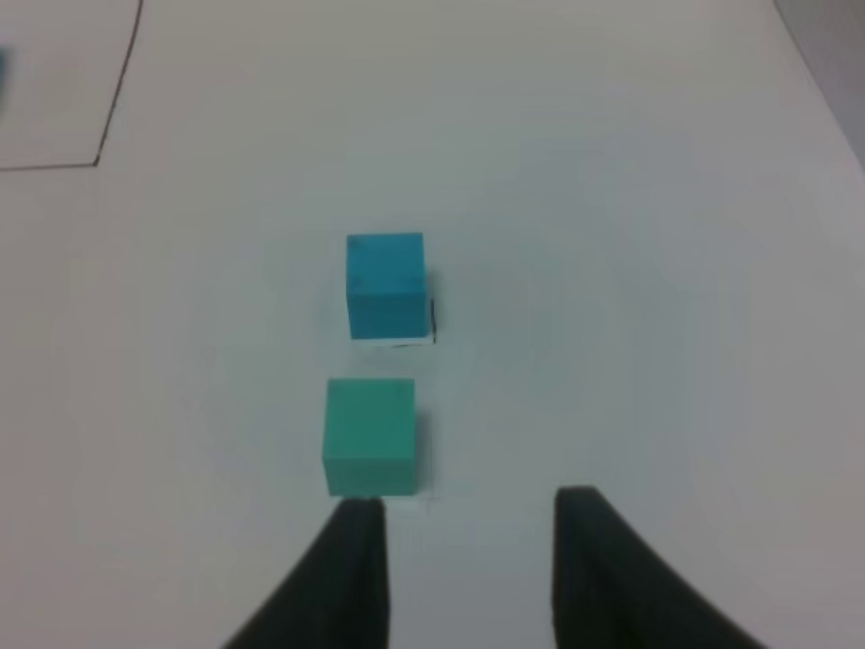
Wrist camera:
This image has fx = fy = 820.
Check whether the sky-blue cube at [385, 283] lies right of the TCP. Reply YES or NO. NO.
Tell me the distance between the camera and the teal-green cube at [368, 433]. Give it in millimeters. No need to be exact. 363
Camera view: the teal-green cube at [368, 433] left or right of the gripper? left
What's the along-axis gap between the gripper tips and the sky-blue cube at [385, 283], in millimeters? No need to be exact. 289
